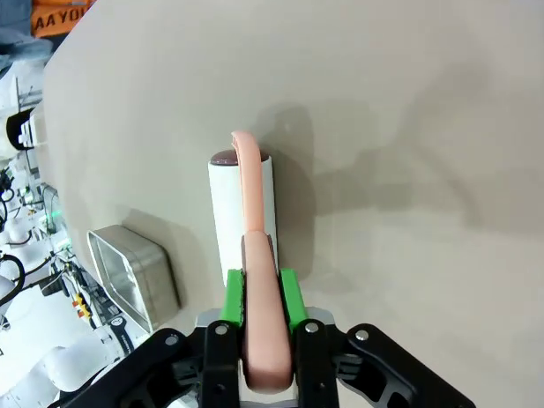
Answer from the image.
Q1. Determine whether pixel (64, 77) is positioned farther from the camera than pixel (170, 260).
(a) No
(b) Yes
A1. b

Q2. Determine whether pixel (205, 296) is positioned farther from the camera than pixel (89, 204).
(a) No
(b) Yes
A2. a

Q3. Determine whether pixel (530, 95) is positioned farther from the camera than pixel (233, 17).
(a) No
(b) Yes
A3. a

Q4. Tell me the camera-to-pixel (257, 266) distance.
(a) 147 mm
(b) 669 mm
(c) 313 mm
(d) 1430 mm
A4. a

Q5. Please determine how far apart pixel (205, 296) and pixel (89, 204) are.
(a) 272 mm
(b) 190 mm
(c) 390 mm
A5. c

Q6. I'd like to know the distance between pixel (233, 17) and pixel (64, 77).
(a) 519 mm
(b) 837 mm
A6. a

